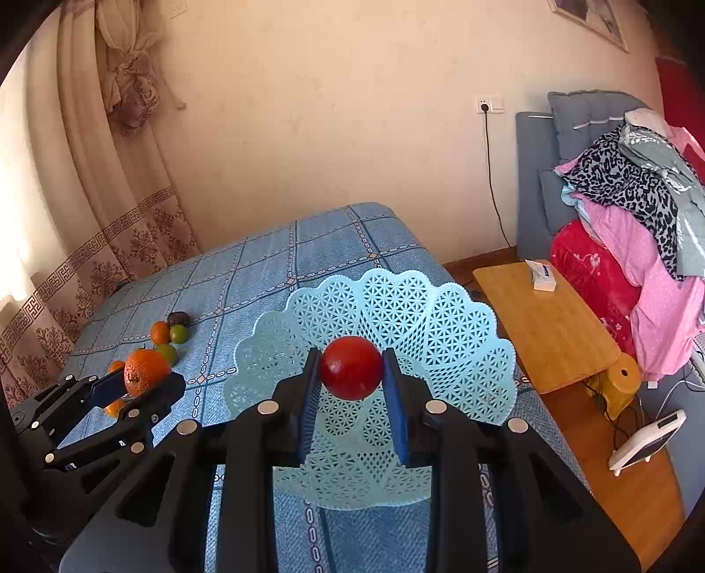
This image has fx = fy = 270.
Of the two, the spot at pixel column 501, row 201 and the red tomato at column 351, row 368, the one nearest the camera is the red tomato at column 351, row 368.
The distance between the lens and the spot at pixel column 510, row 369 is 15 centimetres.
From the lens, the spot at pixel column 215, row 162 is about 101 centimetres away.
Comparing the spot at pixel column 488, row 373 with the spot at pixel column 304, row 165, the nearer to the camera is the spot at pixel column 488, row 373.
